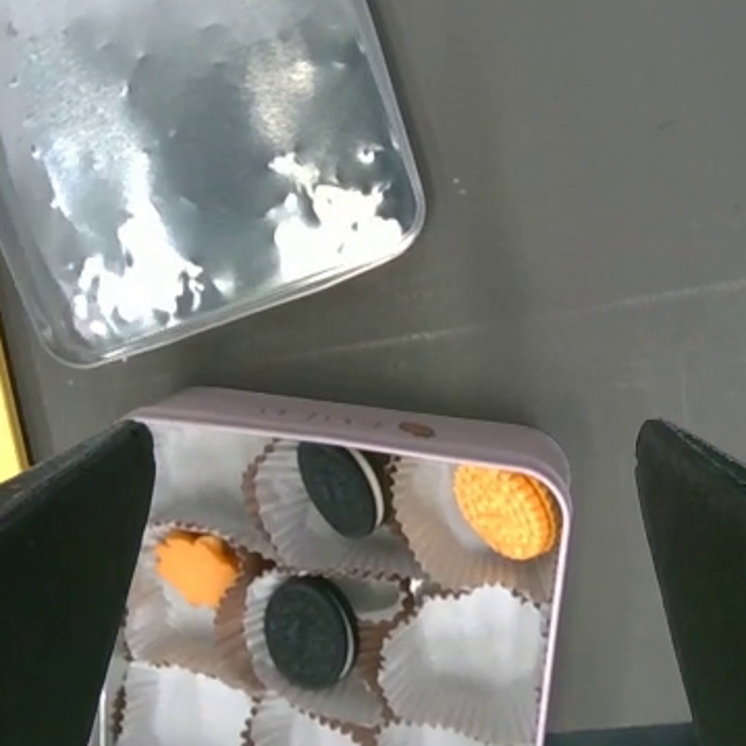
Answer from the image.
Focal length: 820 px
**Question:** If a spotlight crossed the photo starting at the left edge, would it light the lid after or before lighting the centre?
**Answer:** before

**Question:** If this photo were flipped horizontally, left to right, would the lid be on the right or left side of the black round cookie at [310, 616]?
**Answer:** right

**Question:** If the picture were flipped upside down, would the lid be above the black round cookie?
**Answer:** no

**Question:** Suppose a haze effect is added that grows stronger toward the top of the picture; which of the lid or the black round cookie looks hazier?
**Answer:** the lid

